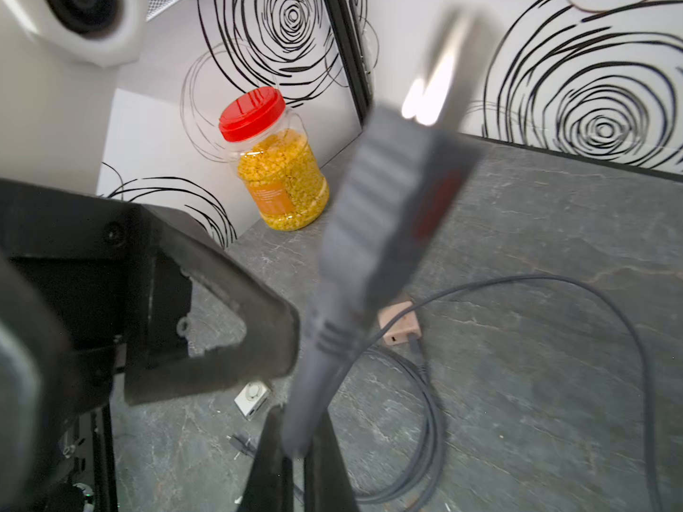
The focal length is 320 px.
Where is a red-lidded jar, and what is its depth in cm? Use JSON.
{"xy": [263, 133], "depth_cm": 47.0}
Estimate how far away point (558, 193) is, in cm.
40.4
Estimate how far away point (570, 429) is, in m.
0.260
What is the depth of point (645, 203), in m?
0.352
